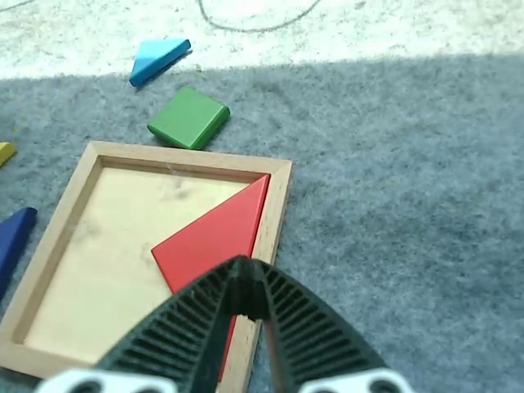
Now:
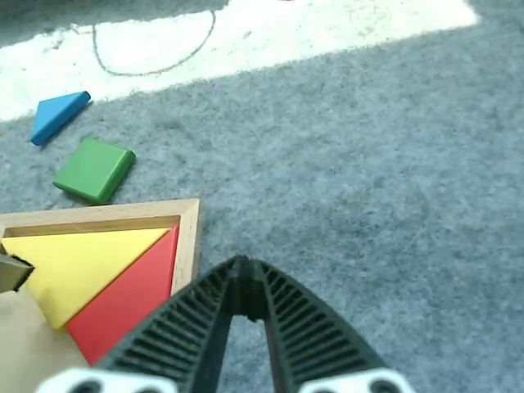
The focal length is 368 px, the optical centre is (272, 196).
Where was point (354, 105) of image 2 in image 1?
[472, 98]
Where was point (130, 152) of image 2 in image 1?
[226, 108]
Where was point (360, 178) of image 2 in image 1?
[472, 177]
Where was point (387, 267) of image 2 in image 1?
[488, 277]
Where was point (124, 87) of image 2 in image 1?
[225, 41]
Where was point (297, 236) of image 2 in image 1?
[393, 225]
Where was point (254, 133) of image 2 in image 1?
[356, 110]
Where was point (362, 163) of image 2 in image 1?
[475, 161]
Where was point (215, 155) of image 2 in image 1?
[312, 126]
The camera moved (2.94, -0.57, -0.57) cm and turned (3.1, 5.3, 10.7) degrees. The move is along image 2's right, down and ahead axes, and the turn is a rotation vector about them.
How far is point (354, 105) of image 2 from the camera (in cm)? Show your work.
In image 1: (472, 98)
Lens distortion: small
Corrected for the turn = (472, 98) rotated by (-3.1, -5.3, -10.7) degrees = (409, 92)
Disparity in x = 409 - 354 = 55 px
Pixels from centre = 409 - 272 = 137 px
Depth = (focal length * move right - pixels from centre * move ahead) / disparity = (368 * 2.94 - 137 * (-0.57)) / 55 = (1081.92 - (-78.09)) / 55 = 1160.01 / 55 = 21.1 cm
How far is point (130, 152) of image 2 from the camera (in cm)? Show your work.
In image 1: (226, 108)
Lens distortion: small
Corrected for the turn = (226, 108) rotated by (-3.1, -5.3, -10.7) degrees = (178, 141)
Disparity in x = 178 - 130 = 48 px
Pixels from centre = 178 - 272 = -94 px
Depth = (focal length * move right - pixels from centre * move ahead) / disparity = (368 * 2.94 - (-94) * (-0.57)) / 48 = (1081.92 - 53.58) / 48 = 1028.34 / 48 = 21.4 cm
